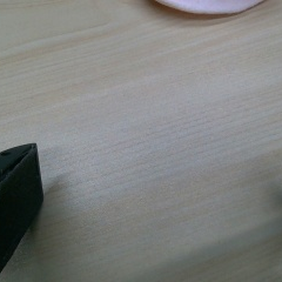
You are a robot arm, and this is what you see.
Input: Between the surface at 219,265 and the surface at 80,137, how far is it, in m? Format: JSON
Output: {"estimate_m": 0.071}
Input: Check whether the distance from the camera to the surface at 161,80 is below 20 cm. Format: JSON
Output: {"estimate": true}
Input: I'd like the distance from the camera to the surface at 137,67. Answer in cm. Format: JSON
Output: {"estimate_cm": 12.5}
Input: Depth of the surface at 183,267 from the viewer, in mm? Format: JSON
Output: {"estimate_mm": 86}
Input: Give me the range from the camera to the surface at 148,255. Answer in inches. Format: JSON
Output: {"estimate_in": 3.5}
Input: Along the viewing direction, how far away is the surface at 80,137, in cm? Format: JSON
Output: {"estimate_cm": 10.8}
